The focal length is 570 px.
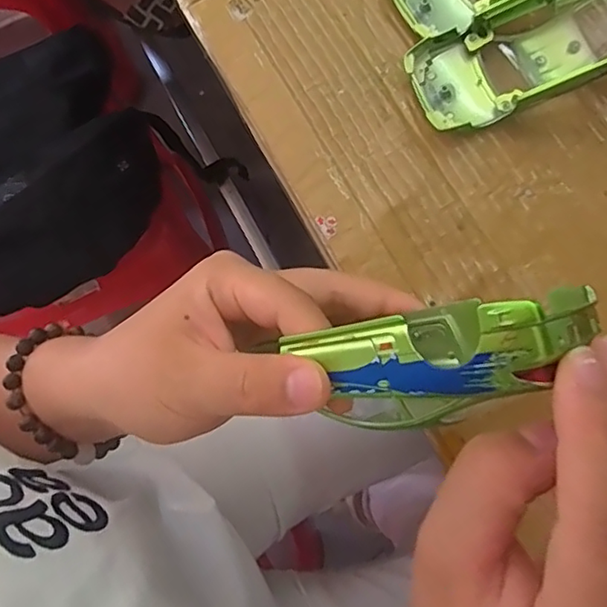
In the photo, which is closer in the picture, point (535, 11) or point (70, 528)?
point (70, 528)

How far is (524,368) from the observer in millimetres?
150

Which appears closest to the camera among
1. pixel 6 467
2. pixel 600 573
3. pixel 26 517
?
pixel 600 573

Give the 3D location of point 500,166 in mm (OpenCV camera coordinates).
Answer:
(102, -72, 290)

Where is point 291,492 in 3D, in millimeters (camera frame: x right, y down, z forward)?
(-10, 141, 462)

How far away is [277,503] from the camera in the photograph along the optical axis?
466mm

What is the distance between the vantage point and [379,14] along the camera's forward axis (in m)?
0.301

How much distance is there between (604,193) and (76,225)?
1.636 feet

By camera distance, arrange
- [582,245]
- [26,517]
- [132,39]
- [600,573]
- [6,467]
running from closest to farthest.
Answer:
[600,573], [26,517], [6,467], [582,245], [132,39]

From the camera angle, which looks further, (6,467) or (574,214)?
(574,214)

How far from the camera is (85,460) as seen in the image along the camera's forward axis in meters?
0.287

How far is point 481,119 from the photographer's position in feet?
0.961

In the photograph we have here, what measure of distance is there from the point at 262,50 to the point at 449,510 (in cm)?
24.0

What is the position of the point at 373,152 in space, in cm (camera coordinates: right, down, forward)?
(3.6, -8.0, 28.9)

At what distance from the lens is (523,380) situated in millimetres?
152

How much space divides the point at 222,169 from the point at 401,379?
79.0cm

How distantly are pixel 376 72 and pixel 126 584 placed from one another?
264 mm

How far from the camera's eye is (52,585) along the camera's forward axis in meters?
0.213

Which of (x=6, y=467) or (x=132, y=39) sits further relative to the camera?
(x=132, y=39)

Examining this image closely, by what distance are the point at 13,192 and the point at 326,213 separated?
0.384 metres

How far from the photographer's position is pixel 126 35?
98.6 centimetres

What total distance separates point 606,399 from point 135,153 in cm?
52.9

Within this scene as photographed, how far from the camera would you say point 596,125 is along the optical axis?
293 mm
